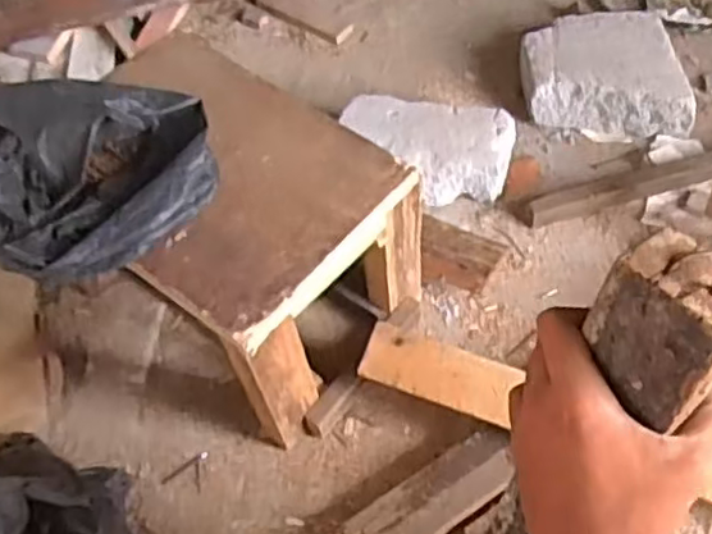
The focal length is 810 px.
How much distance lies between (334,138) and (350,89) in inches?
15.11

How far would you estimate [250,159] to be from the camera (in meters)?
0.762

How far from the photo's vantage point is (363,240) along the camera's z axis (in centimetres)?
71.3

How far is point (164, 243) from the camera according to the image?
70.8 centimetres

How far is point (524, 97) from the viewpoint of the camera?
109.5 centimetres

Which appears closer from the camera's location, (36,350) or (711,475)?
(711,475)

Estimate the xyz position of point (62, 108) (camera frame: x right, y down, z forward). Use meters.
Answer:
(-0.235, -0.130, 0.708)

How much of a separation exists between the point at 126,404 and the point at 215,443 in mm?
107

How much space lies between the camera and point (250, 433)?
84.2 cm

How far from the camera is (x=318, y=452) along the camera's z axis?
0.823 m

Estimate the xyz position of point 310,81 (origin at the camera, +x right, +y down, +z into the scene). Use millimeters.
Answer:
(-57, -256, 1136)

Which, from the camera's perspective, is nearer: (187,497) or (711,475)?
(711,475)

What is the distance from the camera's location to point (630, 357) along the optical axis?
1.168ft

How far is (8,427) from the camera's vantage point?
2.845ft

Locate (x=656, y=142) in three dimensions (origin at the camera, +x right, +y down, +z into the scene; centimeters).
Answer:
(38.8, -16.0, 99.9)

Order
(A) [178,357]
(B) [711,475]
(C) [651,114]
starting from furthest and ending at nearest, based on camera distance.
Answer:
(C) [651,114], (A) [178,357], (B) [711,475]

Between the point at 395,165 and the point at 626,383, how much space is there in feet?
1.331

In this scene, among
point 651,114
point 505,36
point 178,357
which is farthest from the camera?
point 505,36

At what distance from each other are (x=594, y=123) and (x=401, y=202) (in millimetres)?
401

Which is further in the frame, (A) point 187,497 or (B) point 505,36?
(B) point 505,36

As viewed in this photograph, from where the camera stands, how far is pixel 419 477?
2.498 feet

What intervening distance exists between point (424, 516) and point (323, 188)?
1.017 feet

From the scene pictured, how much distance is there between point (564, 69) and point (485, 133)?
6.10 inches
